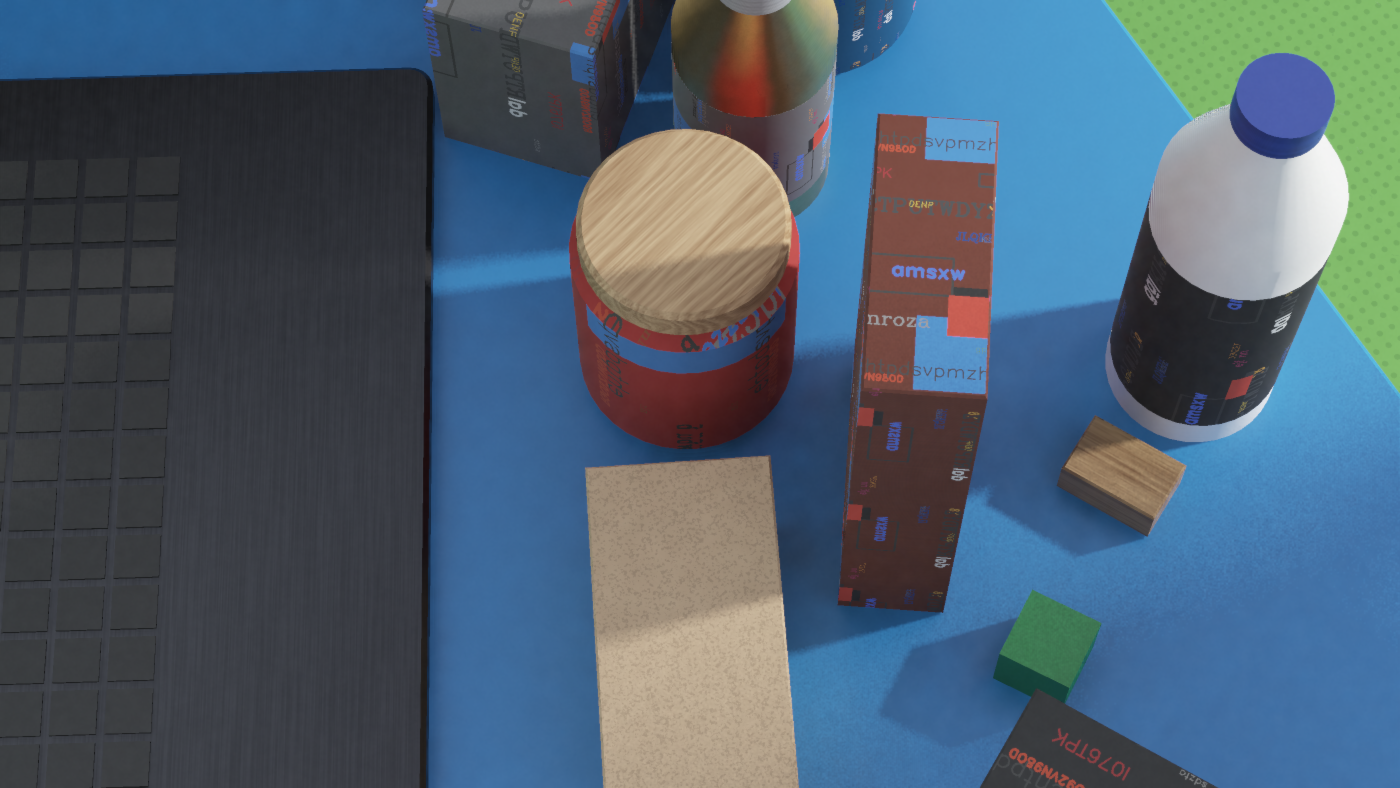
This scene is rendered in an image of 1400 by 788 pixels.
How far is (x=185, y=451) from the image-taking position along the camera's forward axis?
1.03m

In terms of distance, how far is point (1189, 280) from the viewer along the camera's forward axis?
0.94 m

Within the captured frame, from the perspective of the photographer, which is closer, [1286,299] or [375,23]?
[1286,299]

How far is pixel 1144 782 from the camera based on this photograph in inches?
32.72

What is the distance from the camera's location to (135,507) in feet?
3.35

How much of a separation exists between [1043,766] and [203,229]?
404 mm

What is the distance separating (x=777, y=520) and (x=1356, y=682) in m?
0.21

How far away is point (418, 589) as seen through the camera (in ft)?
3.31

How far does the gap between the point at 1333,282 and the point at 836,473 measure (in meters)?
1.03

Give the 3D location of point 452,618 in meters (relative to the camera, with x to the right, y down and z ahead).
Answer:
(-0.088, 0.079, 1.016)

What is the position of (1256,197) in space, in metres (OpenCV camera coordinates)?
(0.174, -0.061, 0.898)

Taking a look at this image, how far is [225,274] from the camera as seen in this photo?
1059mm

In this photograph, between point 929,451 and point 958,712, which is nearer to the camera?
point 929,451

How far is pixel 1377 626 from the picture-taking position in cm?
101.3

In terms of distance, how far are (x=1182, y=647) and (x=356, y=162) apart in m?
0.35

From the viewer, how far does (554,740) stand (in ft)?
3.27

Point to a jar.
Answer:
[685, 288]

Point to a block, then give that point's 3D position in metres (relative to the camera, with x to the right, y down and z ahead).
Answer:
(1121, 475), at (0.149, 0.029, 1.018)

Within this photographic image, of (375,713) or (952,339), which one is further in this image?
(375,713)
